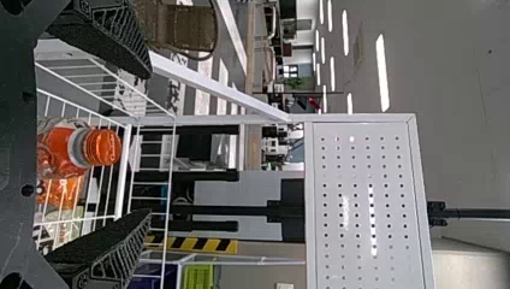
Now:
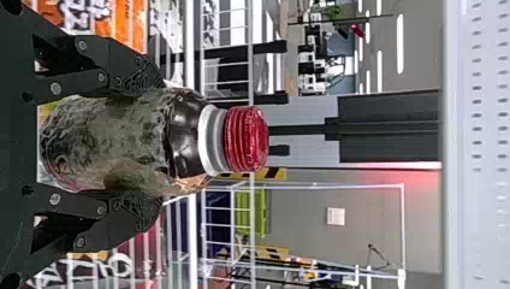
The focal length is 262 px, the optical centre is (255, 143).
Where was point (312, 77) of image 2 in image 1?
[274, 140]
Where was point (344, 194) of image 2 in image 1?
[293, 269]
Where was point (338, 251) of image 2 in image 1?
out of view
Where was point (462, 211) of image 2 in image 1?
out of view
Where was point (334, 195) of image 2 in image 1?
[284, 270]
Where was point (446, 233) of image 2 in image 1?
out of view
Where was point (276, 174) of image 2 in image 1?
[227, 246]
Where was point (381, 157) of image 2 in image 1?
hidden
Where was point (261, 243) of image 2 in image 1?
out of view
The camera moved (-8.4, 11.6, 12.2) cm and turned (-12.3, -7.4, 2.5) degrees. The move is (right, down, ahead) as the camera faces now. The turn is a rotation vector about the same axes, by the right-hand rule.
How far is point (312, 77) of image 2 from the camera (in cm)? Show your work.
In image 1: (274, 140)
Lens distortion: small
With the camera's turn undone = (274, 140) rotated by (12.3, 7.4, -2.5) degrees = (308, 80)
Shift in x = 308 - 312 = -4 px, too small to triangulate
Depth by eye ≈ 857.1 cm
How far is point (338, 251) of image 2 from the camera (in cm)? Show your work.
In image 1: out of view, so can't triangulate
Depth by eye ≈ 187.7 cm
